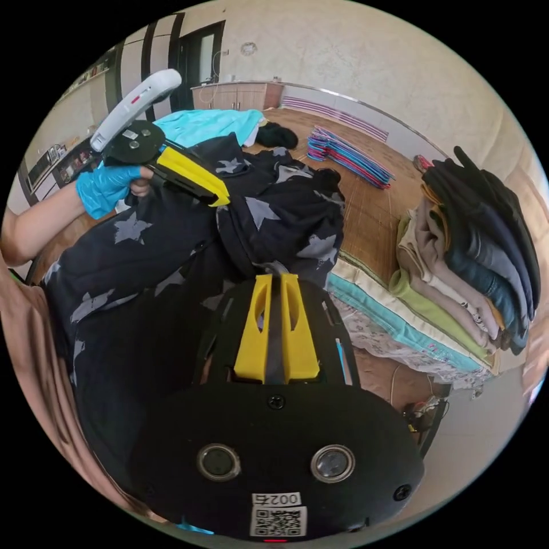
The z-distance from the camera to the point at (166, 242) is 23 centimetres.
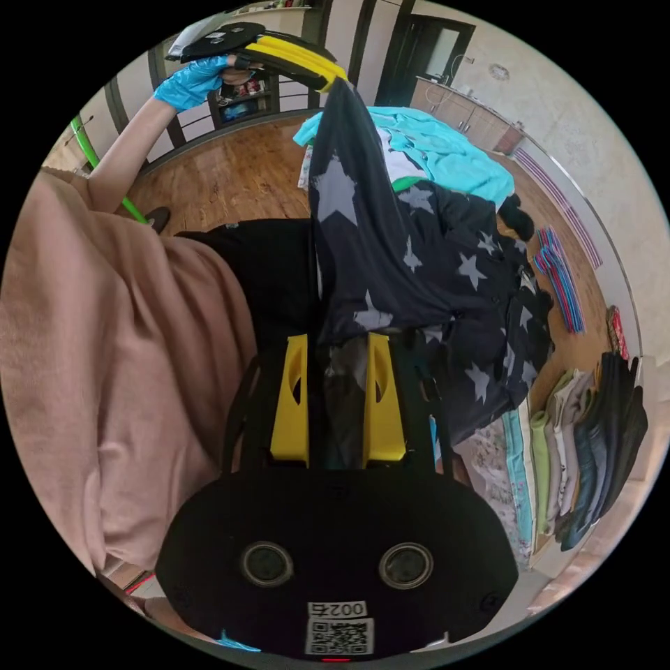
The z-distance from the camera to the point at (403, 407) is 7 centimetres.
